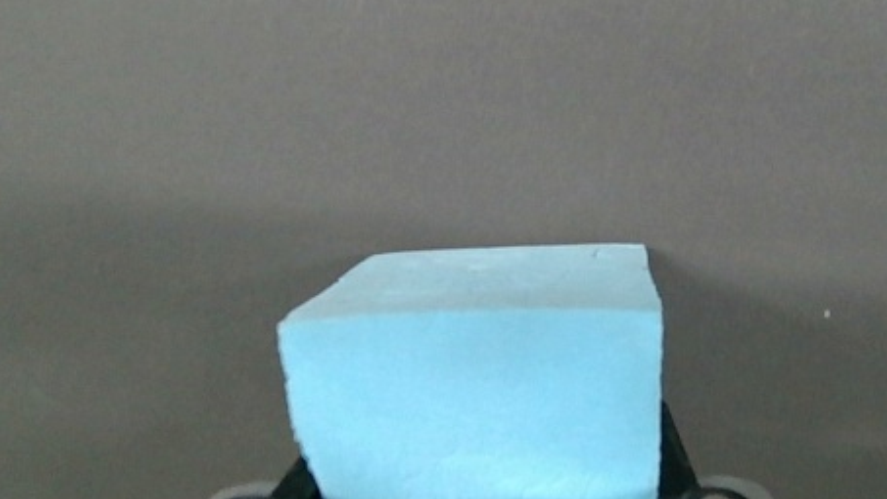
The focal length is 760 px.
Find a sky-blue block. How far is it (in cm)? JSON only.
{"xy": [474, 390], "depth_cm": 12.0}
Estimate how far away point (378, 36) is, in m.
0.176
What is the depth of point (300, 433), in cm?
12.2
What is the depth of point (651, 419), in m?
0.120
